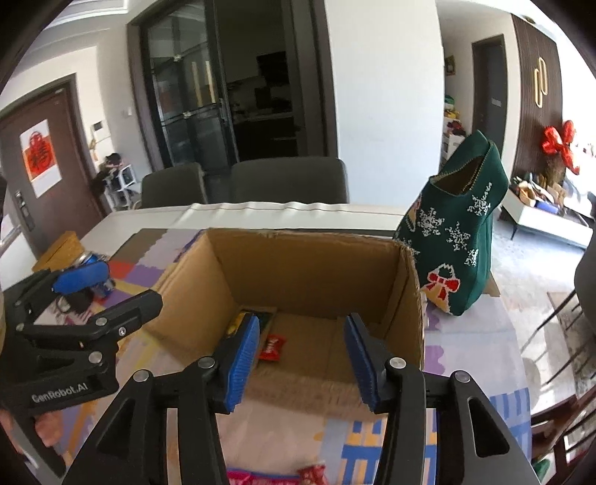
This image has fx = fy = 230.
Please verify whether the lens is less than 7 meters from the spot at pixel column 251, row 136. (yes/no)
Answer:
yes
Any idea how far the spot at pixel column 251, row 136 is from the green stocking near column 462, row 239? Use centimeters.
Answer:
345.7 centimeters
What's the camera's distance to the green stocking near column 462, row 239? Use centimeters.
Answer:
23.7 centimeters
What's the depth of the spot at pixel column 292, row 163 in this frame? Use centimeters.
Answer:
61.8 centimeters
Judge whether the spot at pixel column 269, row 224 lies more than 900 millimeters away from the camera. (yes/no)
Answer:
no
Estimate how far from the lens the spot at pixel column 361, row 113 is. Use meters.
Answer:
1.008 meters
